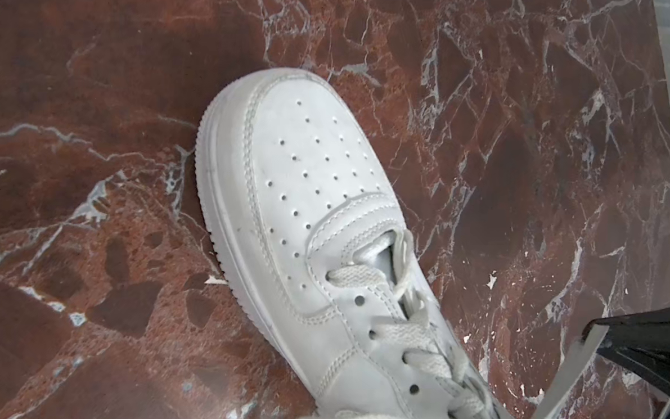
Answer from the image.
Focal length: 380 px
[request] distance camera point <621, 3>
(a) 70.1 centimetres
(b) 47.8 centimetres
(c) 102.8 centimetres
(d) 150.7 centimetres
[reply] b
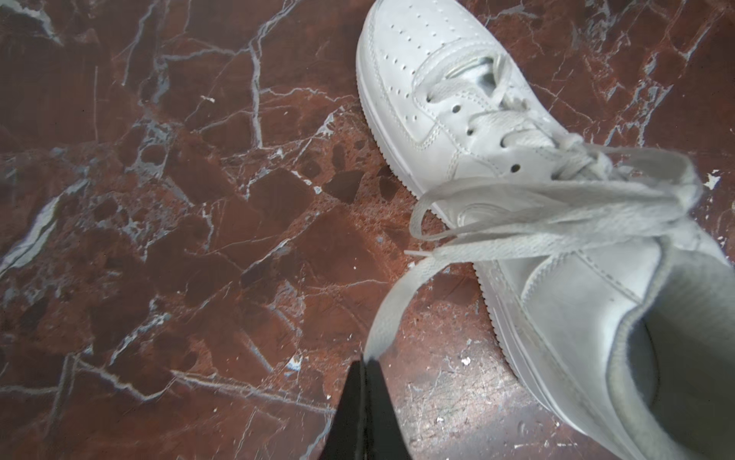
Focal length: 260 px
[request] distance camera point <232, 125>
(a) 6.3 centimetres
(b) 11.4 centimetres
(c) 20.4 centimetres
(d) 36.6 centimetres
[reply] c
